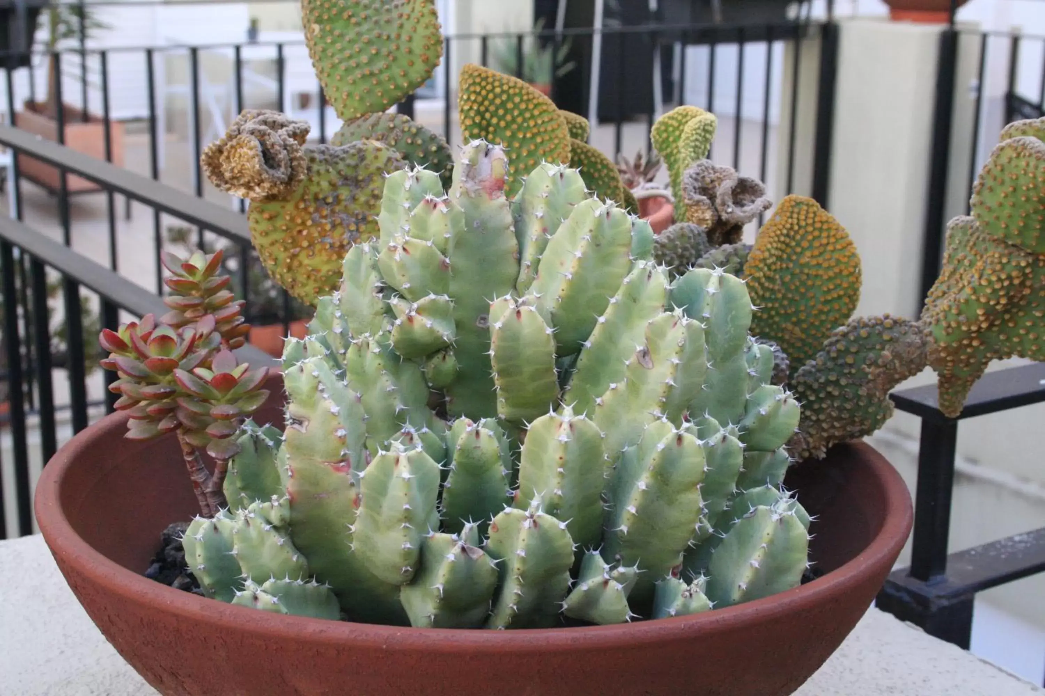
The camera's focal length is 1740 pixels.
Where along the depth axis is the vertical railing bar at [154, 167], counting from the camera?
3.81 m
